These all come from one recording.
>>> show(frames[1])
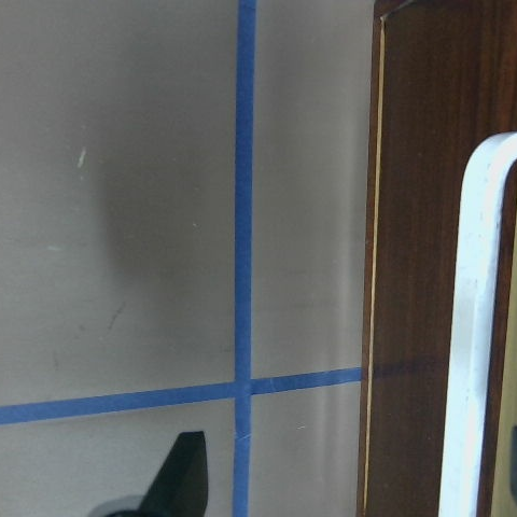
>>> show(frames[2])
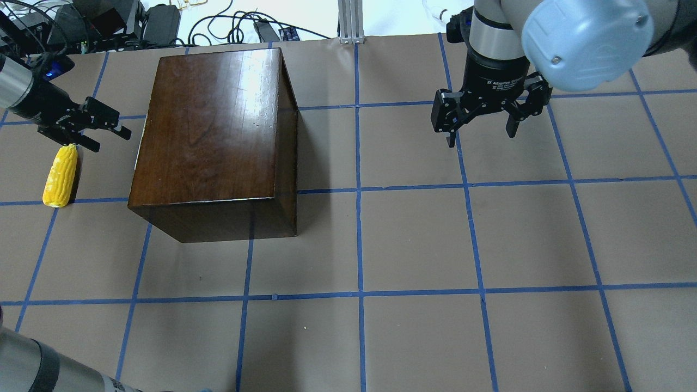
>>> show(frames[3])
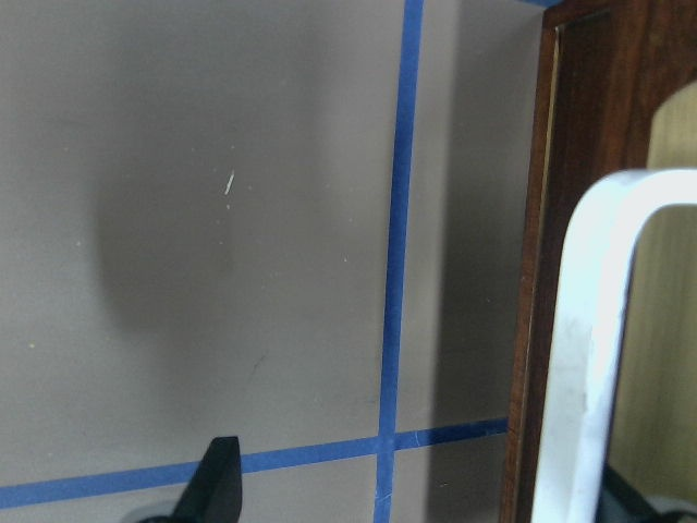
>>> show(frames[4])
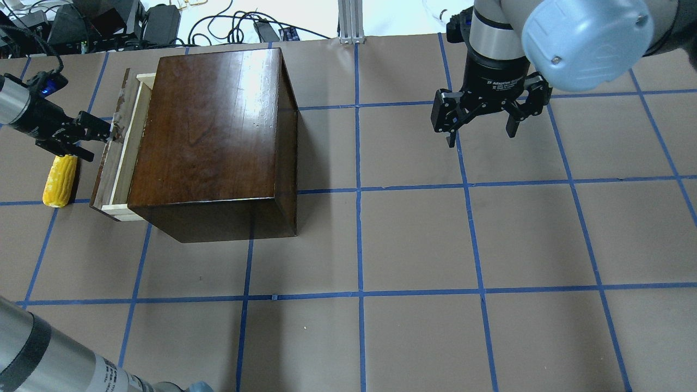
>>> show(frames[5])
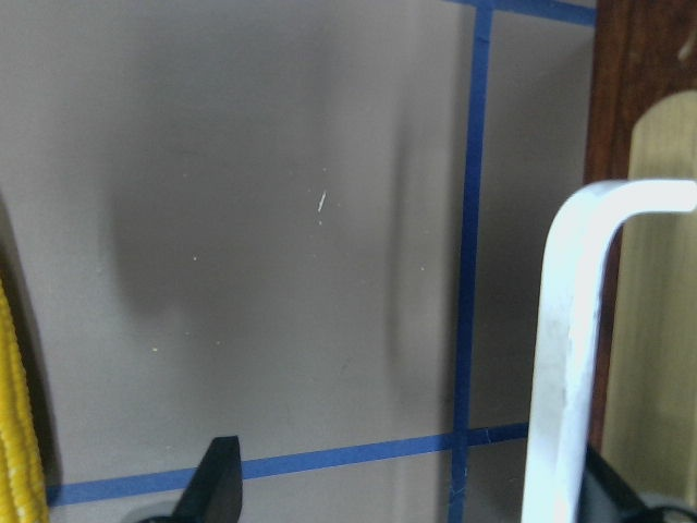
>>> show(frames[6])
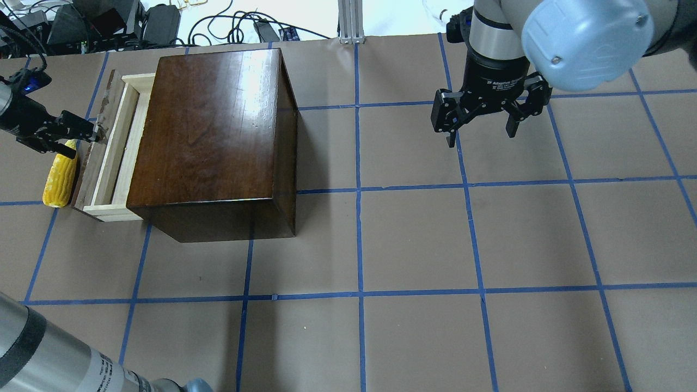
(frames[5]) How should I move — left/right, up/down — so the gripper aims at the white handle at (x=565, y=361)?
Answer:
Right: 46 mm, then up: 33 mm.
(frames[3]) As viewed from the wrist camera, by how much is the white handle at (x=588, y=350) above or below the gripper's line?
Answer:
Up: 38 mm.
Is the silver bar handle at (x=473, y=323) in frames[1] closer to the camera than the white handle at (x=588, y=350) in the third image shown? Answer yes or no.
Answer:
No.
